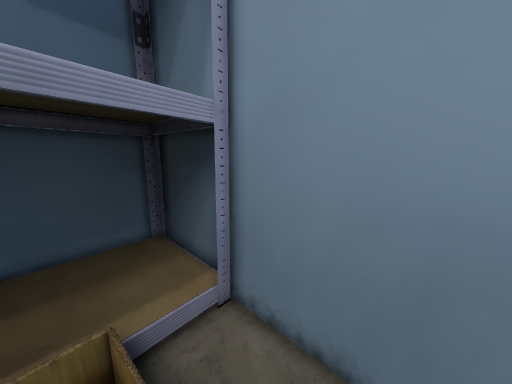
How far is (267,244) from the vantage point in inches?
15.70

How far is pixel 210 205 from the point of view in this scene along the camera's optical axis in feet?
1.698

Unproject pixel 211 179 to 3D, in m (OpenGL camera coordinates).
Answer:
(-0.116, 0.033, -0.499)

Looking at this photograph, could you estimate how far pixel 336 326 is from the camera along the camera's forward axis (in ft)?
1.051

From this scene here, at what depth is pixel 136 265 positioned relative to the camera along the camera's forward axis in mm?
538

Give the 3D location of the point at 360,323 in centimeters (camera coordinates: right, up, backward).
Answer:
(16.0, -20.1, -29.3)

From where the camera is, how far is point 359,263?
283 mm

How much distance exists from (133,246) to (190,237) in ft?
0.684

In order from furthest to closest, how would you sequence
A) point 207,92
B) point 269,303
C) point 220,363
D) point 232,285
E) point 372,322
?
point 232,285, point 207,92, point 269,303, point 220,363, point 372,322

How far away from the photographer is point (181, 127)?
54.3 centimetres

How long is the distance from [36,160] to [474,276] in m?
0.868

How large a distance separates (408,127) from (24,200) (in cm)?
81.8

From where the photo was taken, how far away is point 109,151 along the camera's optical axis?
604 mm

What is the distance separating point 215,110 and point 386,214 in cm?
34.7

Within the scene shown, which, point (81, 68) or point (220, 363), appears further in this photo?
point (220, 363)

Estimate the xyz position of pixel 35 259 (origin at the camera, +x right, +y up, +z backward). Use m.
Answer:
(-0.594, -0.182, -0.516)

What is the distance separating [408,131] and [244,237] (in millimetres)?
348

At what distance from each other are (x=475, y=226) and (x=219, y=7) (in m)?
0.514

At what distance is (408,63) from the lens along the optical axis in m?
0.219

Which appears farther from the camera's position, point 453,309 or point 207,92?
point 207,92

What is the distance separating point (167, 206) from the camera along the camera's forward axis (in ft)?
2.297

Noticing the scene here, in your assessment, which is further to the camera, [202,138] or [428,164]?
[202,138]

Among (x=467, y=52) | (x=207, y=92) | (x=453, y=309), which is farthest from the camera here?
(x=207, y=92)
